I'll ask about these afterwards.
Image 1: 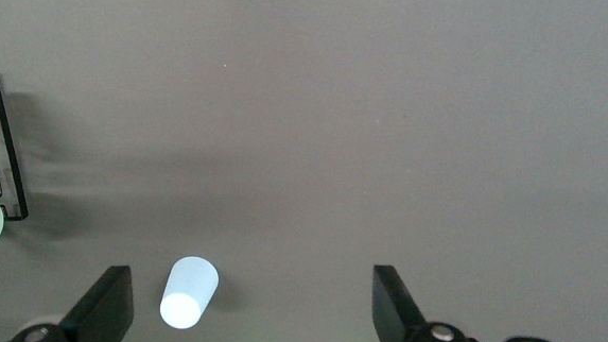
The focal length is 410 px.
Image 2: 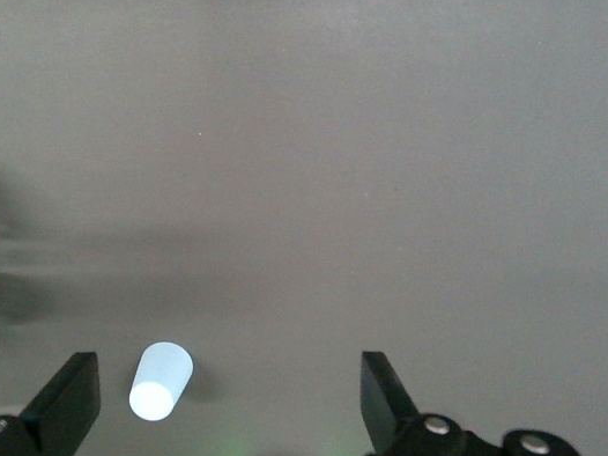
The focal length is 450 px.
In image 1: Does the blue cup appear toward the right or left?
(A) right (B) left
(B)

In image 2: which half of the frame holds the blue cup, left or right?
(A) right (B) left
(B)

